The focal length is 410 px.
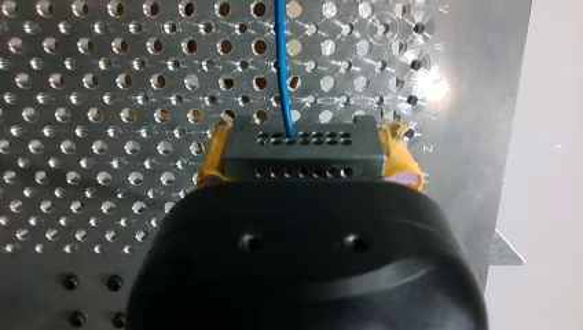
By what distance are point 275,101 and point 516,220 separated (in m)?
0.18

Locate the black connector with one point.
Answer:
(303, 156)

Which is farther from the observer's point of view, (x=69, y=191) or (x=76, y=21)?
(x=69, y=191)

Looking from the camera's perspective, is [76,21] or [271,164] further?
[76,21]

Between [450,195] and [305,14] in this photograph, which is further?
[450,195]

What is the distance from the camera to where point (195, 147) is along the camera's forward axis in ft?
0.84

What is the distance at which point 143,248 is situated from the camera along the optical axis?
0.908 ft

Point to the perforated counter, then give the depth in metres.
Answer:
(103, 103), 0.248 metres

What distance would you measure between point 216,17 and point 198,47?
0.02 m

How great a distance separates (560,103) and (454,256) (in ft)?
0.76

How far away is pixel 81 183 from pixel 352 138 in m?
0.21

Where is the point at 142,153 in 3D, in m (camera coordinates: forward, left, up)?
(0.257, 0.092, 0.010)

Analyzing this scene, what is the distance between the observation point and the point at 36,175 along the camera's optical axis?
0.26m

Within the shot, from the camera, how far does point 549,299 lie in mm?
303

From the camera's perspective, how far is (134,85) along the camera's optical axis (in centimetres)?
24.4

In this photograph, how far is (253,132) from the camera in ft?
0.42

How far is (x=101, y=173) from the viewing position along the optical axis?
261 millimetres

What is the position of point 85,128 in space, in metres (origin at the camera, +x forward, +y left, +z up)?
(0.253, 0.125, 0.025)

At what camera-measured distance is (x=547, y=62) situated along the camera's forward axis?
246 mm
